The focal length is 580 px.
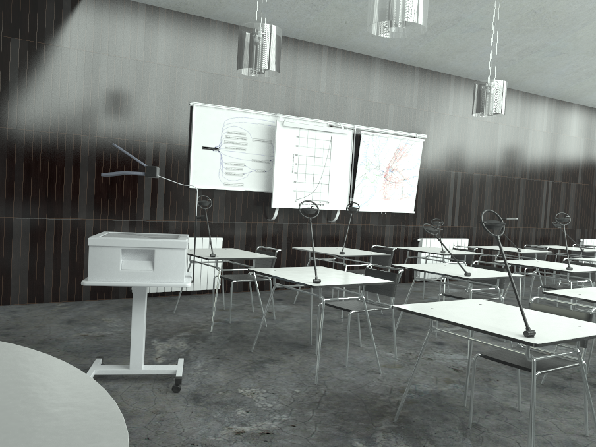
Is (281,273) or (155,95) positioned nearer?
(281,273)

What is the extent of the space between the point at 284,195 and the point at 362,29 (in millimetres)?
2378

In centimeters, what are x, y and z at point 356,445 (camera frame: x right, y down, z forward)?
(29, 111, 291)

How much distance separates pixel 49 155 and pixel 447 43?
539 cm

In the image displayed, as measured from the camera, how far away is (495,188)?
9.83m

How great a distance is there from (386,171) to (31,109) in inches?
182

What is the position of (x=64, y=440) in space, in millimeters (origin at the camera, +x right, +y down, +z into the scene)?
(-429, 399, 1081)

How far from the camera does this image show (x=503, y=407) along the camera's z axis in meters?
3.53

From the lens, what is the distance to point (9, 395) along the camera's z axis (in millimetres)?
1297

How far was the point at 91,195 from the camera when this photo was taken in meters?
6.24

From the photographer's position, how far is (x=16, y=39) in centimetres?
579

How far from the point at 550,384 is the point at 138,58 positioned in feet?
17.0

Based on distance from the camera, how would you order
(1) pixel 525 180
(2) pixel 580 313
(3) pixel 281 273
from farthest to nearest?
(1) pixel 525 180
(3) pixel 281 273
(2) pixel 580 313

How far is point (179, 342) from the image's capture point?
15.5 ft

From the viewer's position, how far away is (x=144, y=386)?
3649 mm

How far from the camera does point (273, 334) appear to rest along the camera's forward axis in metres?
5.15

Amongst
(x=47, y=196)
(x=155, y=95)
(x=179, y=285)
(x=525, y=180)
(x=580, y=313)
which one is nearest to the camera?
(x=580, y=313)

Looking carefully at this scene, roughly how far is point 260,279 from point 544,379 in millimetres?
2692

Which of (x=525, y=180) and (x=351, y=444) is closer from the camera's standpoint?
(x=351, y=444)

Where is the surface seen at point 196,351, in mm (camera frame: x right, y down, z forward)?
(-781, 979, 4501)

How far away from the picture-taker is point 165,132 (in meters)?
6.64

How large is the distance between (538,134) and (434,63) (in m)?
2.94
